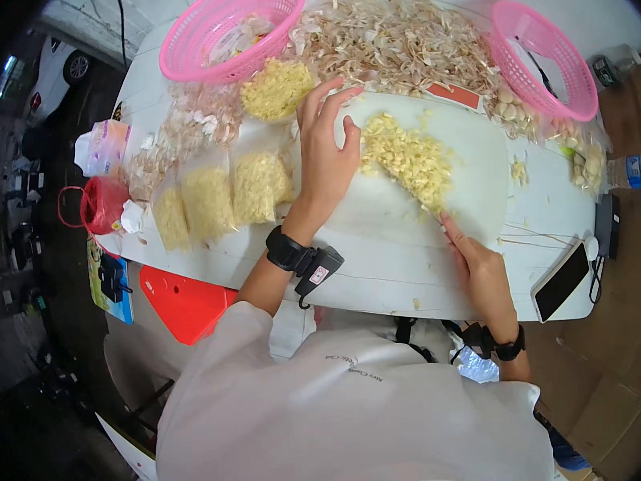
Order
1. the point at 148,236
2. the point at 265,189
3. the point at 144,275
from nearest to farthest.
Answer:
the point at 265,189 → the point at 148,236 → the point at 144,275

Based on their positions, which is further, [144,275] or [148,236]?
[144,275]

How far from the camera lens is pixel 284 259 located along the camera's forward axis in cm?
28.5

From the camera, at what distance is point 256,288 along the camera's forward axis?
307mm

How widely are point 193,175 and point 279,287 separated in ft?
0.64

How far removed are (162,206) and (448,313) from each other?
18.01 inches

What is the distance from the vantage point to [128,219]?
35.3 cm

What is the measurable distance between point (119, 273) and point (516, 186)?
1.21 m

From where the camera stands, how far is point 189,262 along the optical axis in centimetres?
37.2

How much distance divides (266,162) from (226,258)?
16.1 centimetres

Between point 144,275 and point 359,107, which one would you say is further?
point 144,275

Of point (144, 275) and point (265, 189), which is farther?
point (144, 275)

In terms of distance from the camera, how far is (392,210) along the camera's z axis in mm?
313

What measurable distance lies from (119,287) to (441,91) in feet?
3.88

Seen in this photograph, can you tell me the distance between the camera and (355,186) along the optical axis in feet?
1.04

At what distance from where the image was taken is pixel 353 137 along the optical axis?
0.797 ft

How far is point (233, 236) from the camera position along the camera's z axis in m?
0.35

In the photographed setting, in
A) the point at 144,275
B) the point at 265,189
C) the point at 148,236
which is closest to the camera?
the point at 265,189

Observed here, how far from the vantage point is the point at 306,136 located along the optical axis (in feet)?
0.78

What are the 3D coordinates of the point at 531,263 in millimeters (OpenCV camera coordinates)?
(342, 38, 291)

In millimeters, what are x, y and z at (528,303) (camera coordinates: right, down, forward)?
(349, 108, 294)

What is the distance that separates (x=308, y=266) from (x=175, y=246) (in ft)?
0.70

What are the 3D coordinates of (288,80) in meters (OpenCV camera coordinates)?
(-0.046, -0.207, 0.268)
